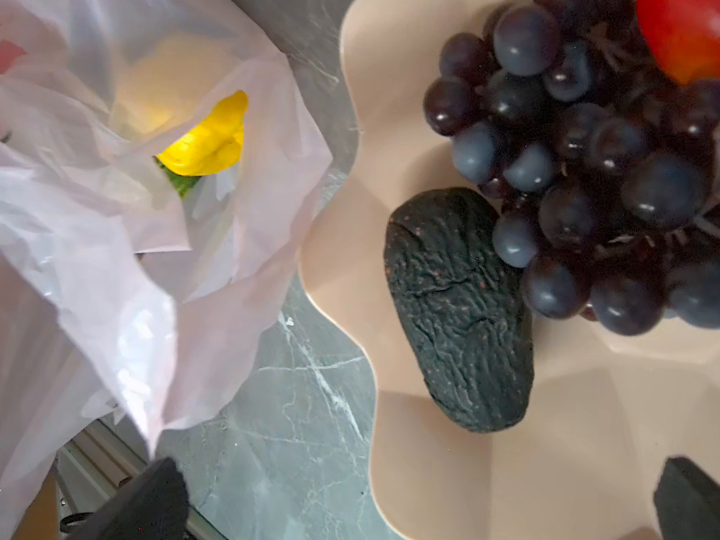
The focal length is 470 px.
Q1. Horizontal alignment with the yellow fruit requires moving which way, left or right?
A1. left

Q2. What's the sideways correction so the jaws line up with the blackish avocado? Use millimetres. Just the number. Positive means right.
A2. 8

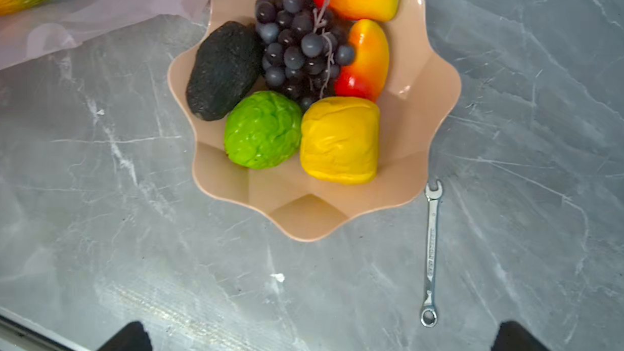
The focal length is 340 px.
Q3. Horizontal alignment with the lime-green fruit @ 262,136 requires moving which way, left or right?
A3. left

Q4. What's the sideways correction so the jaws line up with the yellow fruit @ 339,125? Use millimetres. Just the number. Count right as positive.
A4. 7

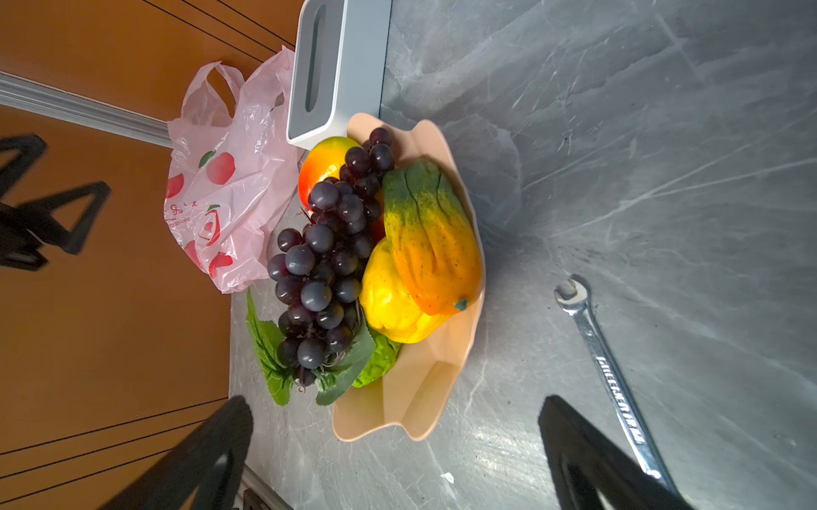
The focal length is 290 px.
Q5. Horizontal alignment with the small metal wrench requires moving which way, left or right?
A5. right

